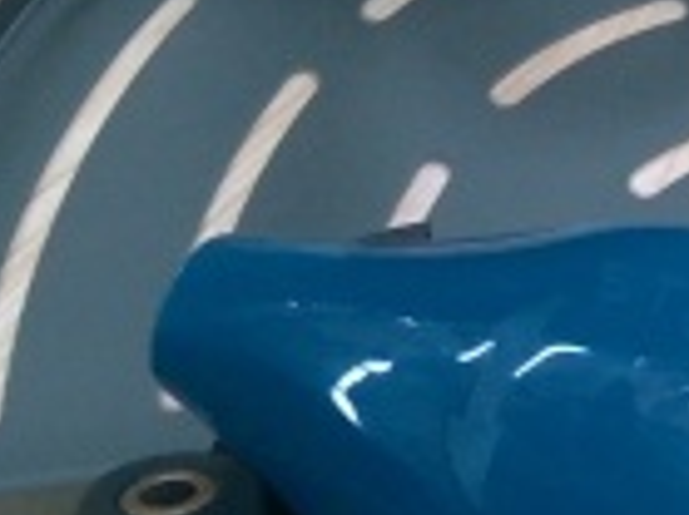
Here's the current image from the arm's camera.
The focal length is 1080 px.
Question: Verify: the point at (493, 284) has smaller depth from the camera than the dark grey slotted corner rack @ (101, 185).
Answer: yes

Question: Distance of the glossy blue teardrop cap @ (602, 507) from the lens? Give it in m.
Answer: 0.07 m

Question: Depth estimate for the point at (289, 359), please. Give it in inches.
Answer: 3 in

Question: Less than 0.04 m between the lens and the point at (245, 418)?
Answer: no

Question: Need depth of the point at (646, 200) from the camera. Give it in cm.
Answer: 24 cm

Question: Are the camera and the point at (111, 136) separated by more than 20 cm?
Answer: yes

